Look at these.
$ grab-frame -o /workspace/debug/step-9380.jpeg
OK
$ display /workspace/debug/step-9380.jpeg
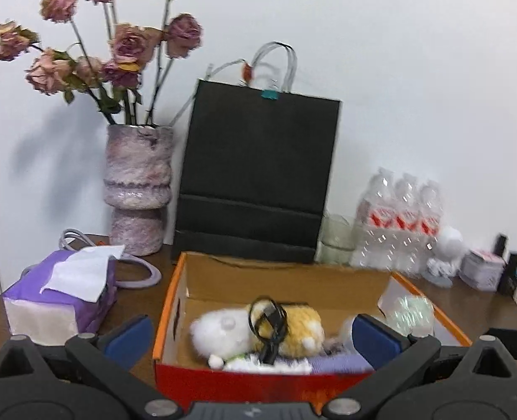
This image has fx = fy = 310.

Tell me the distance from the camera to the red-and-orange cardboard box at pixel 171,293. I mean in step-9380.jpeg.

12.0 in.

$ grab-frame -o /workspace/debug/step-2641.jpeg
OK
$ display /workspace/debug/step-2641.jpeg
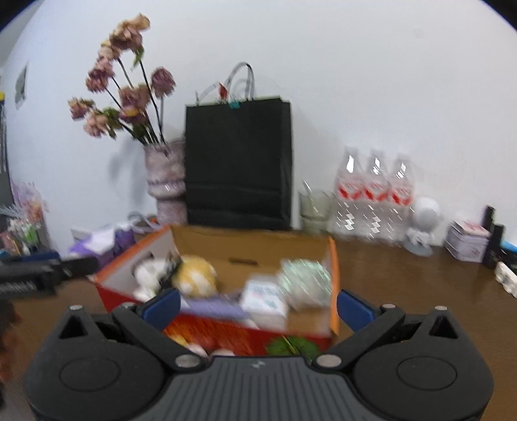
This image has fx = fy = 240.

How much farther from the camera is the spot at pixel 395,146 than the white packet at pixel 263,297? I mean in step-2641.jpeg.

6.5 in.

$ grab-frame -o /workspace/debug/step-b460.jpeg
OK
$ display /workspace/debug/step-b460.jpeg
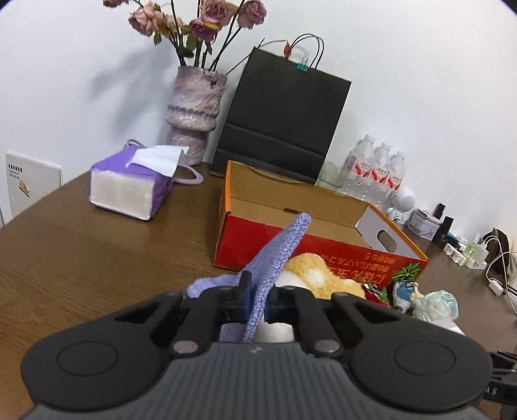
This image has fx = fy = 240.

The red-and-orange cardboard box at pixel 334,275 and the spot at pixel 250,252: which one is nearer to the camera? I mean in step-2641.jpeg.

The red-and-orange cardboard box at pixel 334,275.

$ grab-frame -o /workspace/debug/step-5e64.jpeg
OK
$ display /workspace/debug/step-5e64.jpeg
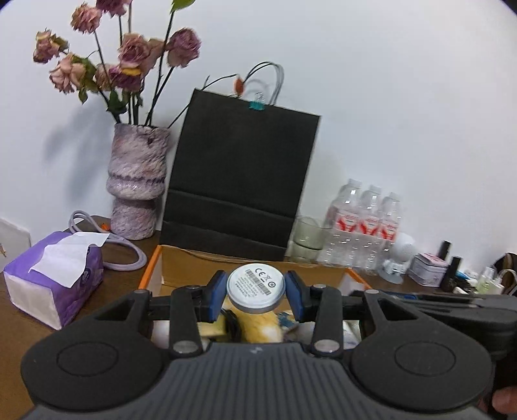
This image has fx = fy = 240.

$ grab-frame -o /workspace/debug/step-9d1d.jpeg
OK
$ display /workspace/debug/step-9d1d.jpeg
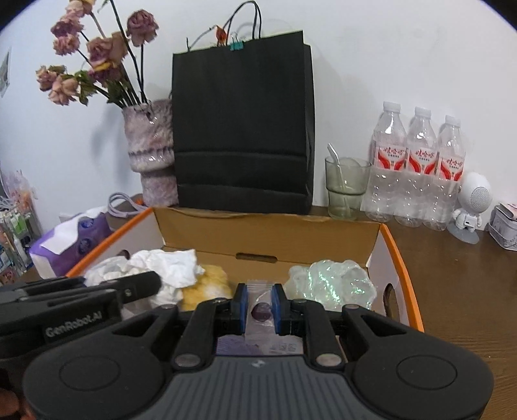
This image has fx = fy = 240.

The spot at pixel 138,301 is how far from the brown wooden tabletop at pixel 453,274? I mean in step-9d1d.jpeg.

15.9 in.

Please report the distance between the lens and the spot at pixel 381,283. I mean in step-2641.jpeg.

15.8 in.

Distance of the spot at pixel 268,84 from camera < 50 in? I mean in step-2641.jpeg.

Yes.

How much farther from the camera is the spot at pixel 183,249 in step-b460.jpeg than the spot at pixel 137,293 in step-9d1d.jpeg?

5.4 in.

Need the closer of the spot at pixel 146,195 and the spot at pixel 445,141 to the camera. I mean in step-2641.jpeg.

The spot at pixel 445,141.

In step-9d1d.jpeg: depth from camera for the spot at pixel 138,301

6.2 in.

